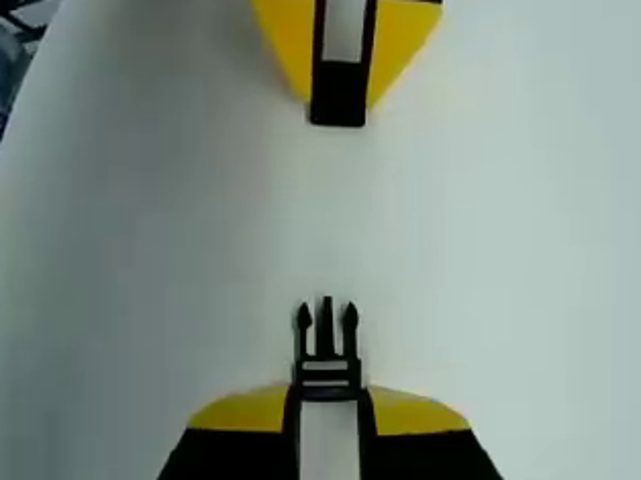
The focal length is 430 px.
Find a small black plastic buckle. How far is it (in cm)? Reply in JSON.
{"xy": [325, 374], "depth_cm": 12.7}
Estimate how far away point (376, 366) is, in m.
0.13
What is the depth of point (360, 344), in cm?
13.1
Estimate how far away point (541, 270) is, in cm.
14.0
